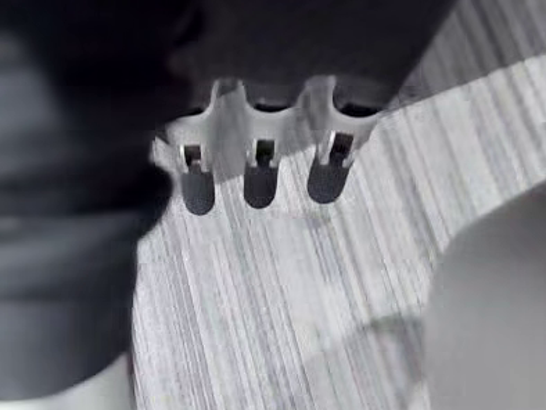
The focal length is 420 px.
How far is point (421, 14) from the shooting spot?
0.265ft

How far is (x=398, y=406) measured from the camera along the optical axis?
543 millimetres

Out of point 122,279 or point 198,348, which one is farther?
point 198,348

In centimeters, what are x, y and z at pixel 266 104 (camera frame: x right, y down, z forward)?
(-0.2, -2.5, 11.0)

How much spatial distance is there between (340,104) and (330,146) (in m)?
0.031

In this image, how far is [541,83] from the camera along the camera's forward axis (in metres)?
0.610

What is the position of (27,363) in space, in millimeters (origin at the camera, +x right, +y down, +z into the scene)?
(-37, 24, 57)

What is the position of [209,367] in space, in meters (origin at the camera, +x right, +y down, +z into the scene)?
(-0.097, 0.253, 0.619)

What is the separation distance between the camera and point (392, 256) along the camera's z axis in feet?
1.966

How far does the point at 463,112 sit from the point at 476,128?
28 mm

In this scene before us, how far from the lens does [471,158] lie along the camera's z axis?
1.991ft

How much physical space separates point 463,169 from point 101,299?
2.022 ft

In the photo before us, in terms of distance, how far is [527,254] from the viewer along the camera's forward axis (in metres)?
0.098

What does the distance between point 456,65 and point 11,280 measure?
0.692 metres

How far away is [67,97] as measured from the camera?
4.4 cm

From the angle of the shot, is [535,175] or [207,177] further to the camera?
[535,175]

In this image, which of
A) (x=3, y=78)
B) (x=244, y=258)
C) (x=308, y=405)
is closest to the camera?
(x=3, y=78)

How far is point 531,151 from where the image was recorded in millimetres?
591

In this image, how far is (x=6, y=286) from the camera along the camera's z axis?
0.051 m

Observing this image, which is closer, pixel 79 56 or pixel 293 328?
pixel 79 56

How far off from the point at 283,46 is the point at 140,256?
677 millimetres

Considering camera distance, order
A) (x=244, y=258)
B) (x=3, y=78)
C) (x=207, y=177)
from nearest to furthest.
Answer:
(x=3, y=78) < (x=207, y=177) < (x=244, y=258)

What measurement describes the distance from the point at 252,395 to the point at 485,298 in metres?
0.559
